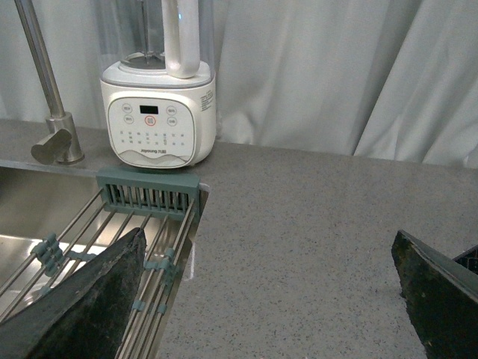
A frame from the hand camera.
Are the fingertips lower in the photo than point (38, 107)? yes
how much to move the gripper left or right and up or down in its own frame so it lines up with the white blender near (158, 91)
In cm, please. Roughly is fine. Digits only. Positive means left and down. +14, +4
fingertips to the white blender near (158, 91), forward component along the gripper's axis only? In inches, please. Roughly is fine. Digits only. 16
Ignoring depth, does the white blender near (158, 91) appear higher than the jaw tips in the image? yes
